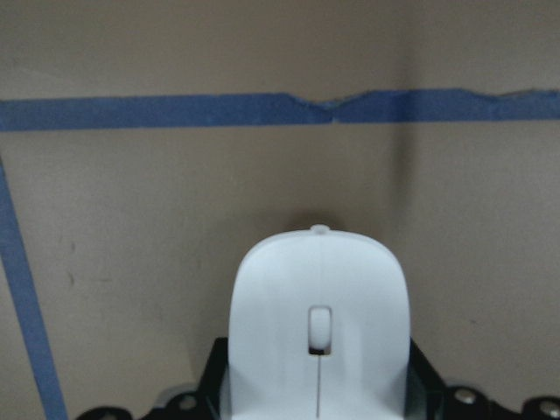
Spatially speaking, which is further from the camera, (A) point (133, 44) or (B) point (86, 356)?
(B) point (86, 356)

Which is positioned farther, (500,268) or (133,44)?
(500,268)

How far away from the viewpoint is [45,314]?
0.536 feet

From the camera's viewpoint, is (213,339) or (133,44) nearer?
(133,44)

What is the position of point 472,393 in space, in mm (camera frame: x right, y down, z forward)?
(51, 49, 108)

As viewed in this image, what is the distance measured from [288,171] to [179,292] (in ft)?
0.211

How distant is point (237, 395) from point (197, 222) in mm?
60

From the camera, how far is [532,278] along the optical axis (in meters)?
0.153

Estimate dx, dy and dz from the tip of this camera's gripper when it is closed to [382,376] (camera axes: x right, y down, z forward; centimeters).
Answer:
(2.0, -0.5, -3.1)

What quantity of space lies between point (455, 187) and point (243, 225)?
0.076 m

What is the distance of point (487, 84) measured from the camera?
130 mm

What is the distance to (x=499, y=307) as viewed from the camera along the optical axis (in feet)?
0.518

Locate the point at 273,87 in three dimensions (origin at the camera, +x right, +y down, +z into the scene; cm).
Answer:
(-0.3, -3.9, 13.2)

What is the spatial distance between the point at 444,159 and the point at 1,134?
152mm

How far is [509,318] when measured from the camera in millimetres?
160

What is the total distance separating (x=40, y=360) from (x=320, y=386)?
12.2cm

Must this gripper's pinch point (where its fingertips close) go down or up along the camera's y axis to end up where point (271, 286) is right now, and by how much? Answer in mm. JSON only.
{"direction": "up", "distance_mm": 34}

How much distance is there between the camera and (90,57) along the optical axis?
0.129m

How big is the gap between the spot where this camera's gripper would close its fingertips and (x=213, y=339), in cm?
4.0

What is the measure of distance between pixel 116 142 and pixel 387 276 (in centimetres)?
10.0

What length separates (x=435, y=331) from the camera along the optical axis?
0.532 feet

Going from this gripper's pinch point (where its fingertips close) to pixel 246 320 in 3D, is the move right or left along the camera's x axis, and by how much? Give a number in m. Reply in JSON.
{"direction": "left", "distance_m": 0.023}

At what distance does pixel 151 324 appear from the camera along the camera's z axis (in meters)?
0.164

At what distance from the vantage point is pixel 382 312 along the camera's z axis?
0.127 meters

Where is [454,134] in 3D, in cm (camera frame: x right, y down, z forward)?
(5.7, -2.5, 13.5)
